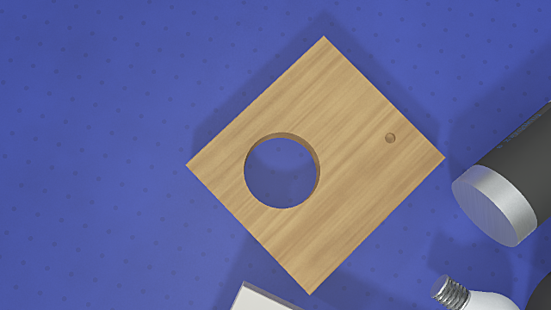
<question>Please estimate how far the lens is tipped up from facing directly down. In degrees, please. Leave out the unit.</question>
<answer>8</answer>
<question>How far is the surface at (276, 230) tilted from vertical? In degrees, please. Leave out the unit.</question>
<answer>90</answer>
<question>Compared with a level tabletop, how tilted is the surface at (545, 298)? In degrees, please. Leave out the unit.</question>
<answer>88</answer>
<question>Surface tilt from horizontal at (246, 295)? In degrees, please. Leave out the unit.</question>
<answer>0</answer>
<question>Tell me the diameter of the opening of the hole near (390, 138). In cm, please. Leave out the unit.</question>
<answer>0.7</answer>
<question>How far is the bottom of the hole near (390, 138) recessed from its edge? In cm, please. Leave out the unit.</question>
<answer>0.3</answer>
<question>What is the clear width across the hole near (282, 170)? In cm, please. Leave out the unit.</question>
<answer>4.6</answer>
